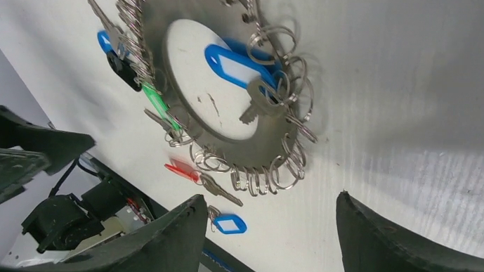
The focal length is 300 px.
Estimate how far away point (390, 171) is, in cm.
15.2
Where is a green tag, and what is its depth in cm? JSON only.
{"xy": [149, 90], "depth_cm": 25.7}
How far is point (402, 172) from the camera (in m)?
0.148
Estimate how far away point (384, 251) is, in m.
0.084
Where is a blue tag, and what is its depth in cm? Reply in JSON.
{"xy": [228, 223], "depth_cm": 32.4}
